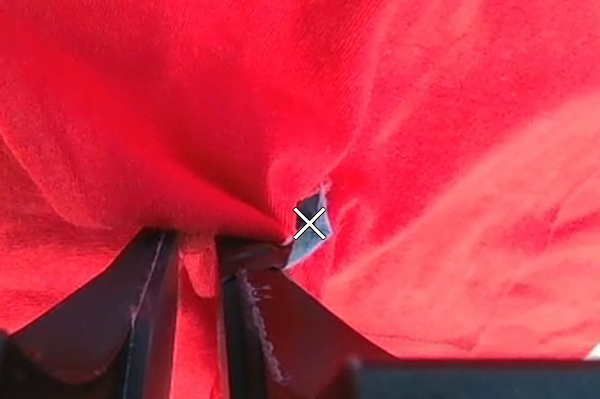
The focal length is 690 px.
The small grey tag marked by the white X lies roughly 26mm from the fingertips.
